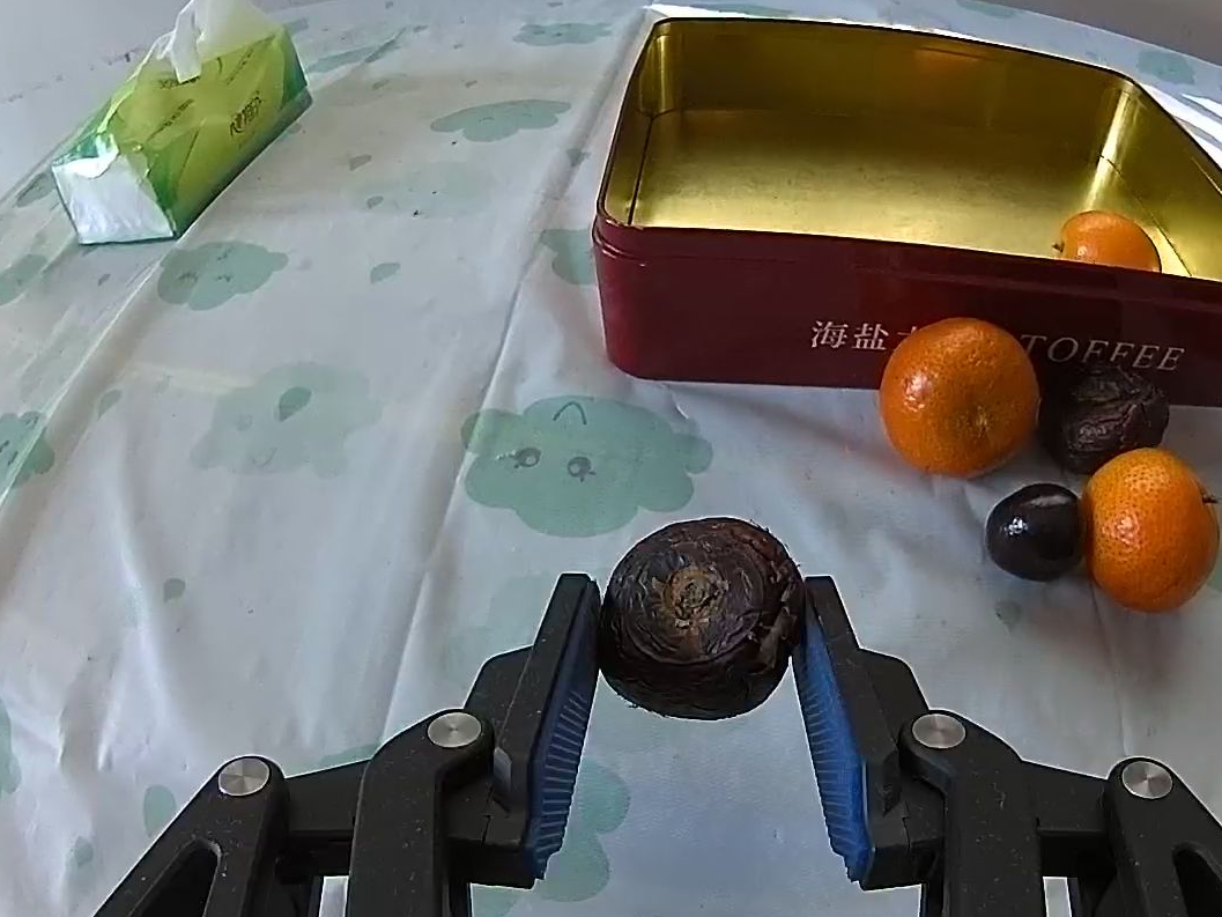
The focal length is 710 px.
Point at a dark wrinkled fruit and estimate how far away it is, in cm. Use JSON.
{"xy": [704, 605], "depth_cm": 10.9}
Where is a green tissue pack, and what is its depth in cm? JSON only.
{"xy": [216, 88], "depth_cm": 27.7}
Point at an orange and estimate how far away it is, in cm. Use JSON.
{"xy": [962, 396], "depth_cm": 16.1}
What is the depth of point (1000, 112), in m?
0.304
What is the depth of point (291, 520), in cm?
17.2
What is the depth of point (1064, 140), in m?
0.308
